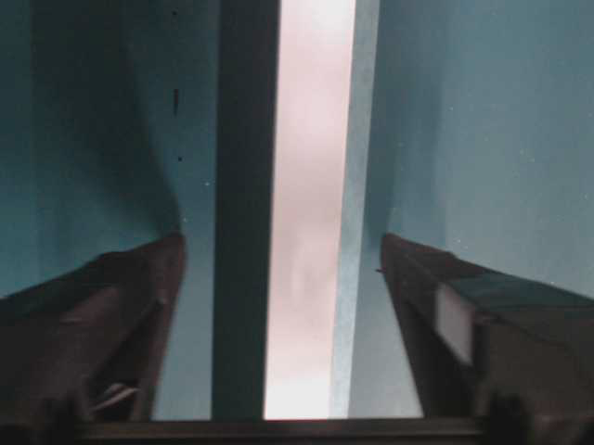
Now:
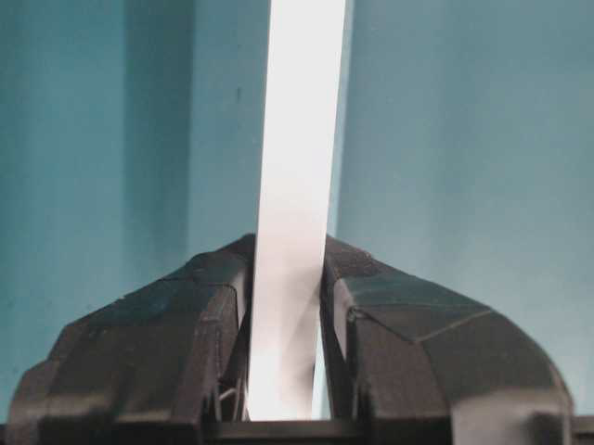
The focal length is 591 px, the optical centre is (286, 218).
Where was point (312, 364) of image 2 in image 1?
moved
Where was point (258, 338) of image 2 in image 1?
moved
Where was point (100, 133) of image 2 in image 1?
out of view
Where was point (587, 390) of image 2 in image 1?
out of view
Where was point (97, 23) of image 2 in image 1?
out of view
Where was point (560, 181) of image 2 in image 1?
out of view
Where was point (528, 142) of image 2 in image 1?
out of view
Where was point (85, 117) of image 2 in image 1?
out of view
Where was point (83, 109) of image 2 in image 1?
out of view
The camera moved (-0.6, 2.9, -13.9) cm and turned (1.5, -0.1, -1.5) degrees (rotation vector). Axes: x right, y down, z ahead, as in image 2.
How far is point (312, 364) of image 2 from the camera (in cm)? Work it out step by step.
In image 1: it moved, so can't triangulate
Depth ≈ 13.2 cm
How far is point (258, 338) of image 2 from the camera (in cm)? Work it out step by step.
In image 1: it moved, so can't triangulate
Depth ≈ 13.0 cm
